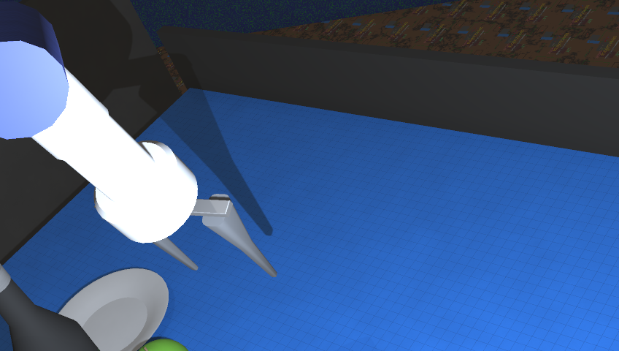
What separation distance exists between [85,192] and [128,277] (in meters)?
0.296

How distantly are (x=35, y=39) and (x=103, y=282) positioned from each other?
80.1 centimetres

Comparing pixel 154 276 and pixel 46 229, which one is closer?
pixel 154 276

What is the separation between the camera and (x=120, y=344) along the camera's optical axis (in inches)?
45.23

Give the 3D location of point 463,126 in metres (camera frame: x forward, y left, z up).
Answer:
(1.228, -0.218, 0.070)

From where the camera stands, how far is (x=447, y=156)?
1.209m

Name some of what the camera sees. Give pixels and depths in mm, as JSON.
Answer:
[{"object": "plate", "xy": [120, 308], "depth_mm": 1204}]

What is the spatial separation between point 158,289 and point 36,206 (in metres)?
0.431

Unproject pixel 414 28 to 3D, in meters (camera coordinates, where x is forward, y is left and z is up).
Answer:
(3.121, -0.377, 0.526)

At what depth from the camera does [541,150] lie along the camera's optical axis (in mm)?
1150

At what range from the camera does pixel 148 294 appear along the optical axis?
47.16 inches

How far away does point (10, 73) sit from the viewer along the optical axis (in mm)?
479

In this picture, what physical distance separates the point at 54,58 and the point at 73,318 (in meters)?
0.798

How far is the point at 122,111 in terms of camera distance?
1.611 meters

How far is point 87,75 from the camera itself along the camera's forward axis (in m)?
1.540

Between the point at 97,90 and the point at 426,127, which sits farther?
the point at 97,90

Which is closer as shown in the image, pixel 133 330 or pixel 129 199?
pixel 129 199

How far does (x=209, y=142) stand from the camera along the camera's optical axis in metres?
1.456
